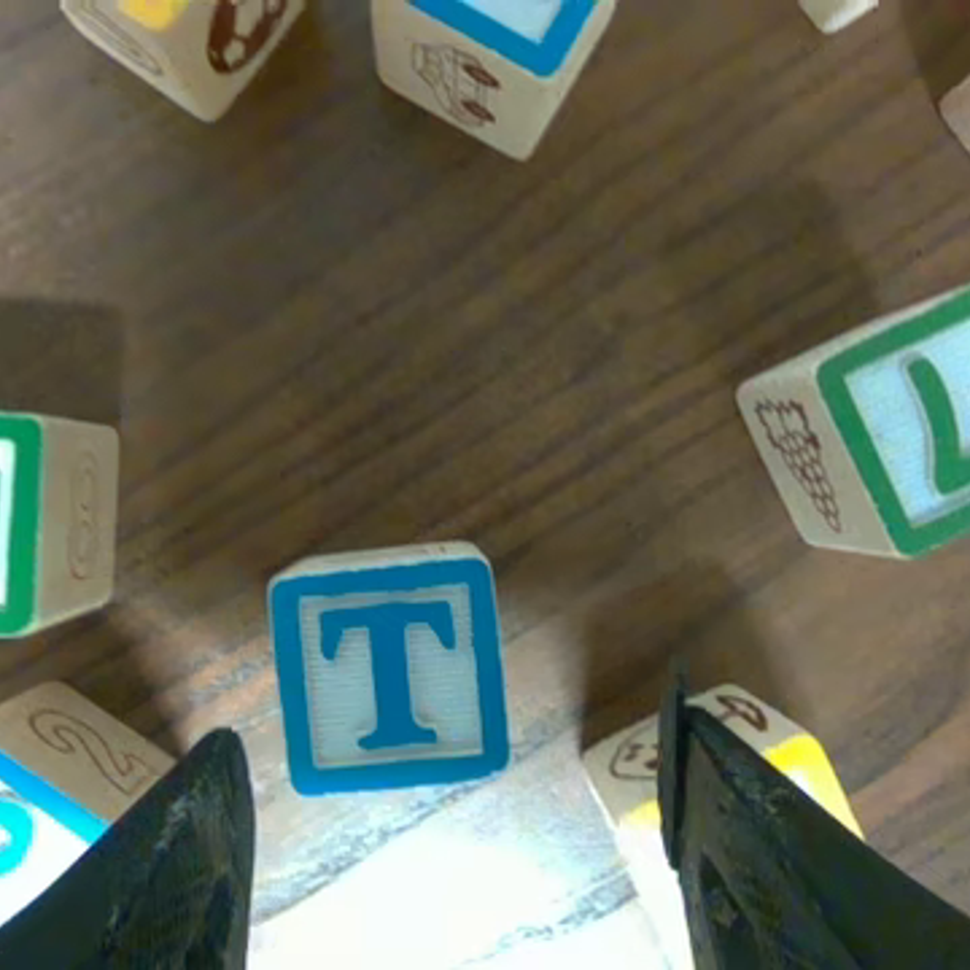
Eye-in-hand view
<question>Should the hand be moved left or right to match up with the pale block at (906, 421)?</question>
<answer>right</answer>
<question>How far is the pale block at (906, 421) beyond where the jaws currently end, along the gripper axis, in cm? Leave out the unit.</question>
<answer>3.9</answer>
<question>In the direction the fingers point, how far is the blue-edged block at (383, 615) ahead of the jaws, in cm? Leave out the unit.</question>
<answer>2.6</answer>
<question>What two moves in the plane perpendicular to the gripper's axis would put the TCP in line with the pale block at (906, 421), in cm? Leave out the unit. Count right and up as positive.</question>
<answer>[6.3, 3.0]</answer>
